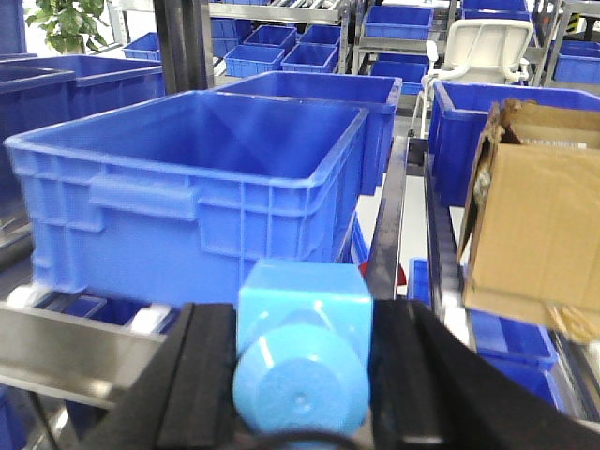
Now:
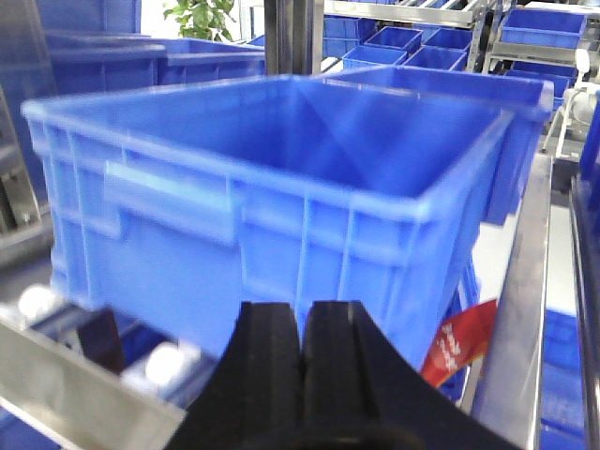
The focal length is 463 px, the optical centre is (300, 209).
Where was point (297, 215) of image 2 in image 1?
[236, 194]
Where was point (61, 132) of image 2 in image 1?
[44, 157]
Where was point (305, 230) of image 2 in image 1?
[242, 203]
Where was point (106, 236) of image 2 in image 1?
[86, 231]
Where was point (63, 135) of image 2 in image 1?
[45, 159]
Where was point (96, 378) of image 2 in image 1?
[104, 327]
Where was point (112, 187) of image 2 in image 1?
[93, 193]
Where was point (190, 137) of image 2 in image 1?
[123, 150]
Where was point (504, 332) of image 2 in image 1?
[375, 262]
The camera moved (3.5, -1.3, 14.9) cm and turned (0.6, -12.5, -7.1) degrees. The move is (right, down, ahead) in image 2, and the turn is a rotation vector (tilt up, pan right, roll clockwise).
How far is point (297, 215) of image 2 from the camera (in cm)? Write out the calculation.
In image 1: (236, 194)
Lens distortion: small
With the camera's turn undone = (236, 194) rotated by (-0.6, 12.5, 7.1) degrees = (339, 197)
Shift in x = 339 - 297 = 42 px
Pixels from centre = 339 - 300 = 39 px
Depth = (focal length * move right - pixels from centre * move ahead) / shift = (463 * 3.5 - 39 * 14.9) / 42 = (1620.5 - 581.1) / 42 = 1039.4 / 42 = 24.7 cm
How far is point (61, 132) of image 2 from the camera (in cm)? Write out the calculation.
In image 1: (44, 157)
Lens distortion: small
With the camera's turn undone = (44, 157) rotated by (-0.6, 12.5, 7.1) degrees = (170, 144)
Shift in x = 170 - 61 = 109 px
Pixels from centre = 170 - 300 = -130 px
Depth = (focal length * move right - pixels from centre * move ahead) / shift = (463 * 3.5 - (-130) * 14.9) / 109 = (1620.5 - (-1937)) / 109 = 3557.5 / 109 = 32.6 cm
